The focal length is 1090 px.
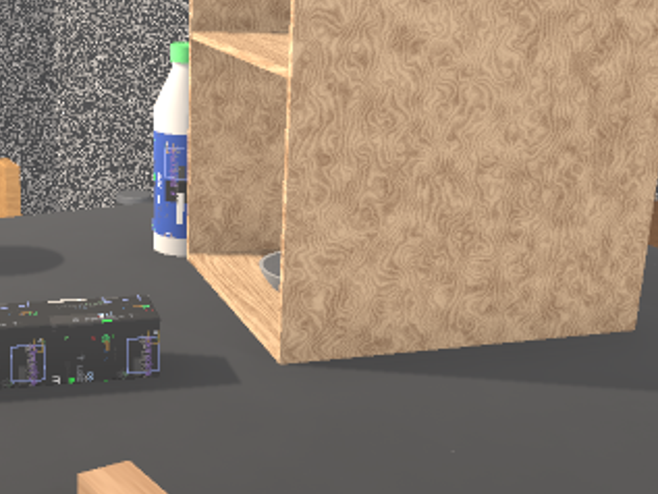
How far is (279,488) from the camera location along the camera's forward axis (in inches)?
21.02

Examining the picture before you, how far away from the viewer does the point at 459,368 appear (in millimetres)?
697

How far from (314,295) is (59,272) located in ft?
0.83

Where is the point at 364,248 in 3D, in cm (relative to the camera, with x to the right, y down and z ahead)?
(2.2, 0.1, 68.4)

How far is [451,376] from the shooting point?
683 millimetres

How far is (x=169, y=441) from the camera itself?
22.64 inches

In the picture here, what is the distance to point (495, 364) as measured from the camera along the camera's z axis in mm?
707

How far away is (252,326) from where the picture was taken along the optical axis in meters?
0.73

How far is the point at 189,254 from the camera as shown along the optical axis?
2.898 ft

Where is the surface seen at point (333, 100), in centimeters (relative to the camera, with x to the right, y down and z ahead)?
(0.2, -8.6, 64.9)

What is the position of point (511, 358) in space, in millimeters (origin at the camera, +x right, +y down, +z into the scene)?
(118, 72, 719)

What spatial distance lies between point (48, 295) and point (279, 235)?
21.0cm

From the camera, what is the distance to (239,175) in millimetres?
880

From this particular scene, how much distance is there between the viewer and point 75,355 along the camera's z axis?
634 mm
